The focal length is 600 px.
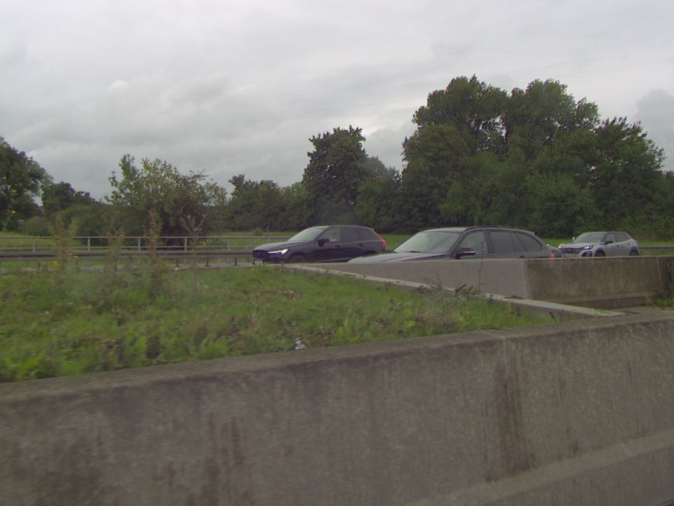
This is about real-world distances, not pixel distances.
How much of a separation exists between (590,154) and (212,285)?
82795mm

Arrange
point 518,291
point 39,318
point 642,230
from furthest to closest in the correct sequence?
point 642,230, point 518,291, point 39,318

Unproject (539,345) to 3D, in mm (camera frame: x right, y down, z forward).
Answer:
(1008, 442, 3225)

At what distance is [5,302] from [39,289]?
1.17 ft

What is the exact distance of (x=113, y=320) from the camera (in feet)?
10.6

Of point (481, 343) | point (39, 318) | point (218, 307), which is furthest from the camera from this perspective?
point (218, 307)

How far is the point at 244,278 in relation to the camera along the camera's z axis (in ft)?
17.9

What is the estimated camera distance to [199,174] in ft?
170

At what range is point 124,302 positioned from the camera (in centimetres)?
367

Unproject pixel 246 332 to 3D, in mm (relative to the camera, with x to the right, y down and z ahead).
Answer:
(-446, 370, 2920)

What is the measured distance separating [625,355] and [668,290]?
29.6 feet

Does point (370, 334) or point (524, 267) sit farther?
point (524, 267)

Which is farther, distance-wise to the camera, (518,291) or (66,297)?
(518,291)

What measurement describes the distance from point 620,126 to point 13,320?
285ft

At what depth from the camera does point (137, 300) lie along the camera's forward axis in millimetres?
3750

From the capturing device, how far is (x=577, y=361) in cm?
336

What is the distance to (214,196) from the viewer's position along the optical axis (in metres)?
51.5

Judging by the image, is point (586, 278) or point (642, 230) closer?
point (586, 278)

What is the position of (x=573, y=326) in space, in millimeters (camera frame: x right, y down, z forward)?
(1261, 373, 3455)

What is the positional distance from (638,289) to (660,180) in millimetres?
71816

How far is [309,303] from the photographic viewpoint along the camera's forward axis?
13.0ft

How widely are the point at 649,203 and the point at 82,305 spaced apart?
7908 cm

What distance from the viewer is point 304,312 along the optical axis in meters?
3.67
